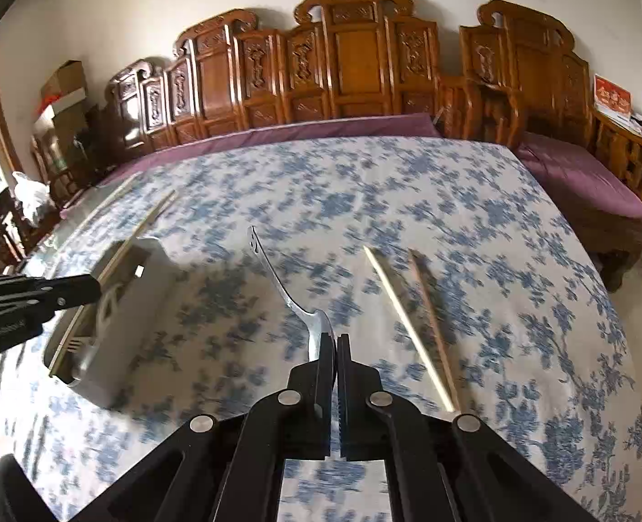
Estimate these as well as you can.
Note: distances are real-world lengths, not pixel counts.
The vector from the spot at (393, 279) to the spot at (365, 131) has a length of 81.9 centimetres.
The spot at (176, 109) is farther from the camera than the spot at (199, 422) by 118.1 centimetres.
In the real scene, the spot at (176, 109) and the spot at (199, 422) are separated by 167.3 centimetres, point to point.
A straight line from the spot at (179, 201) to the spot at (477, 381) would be 55.2 centimetres long.
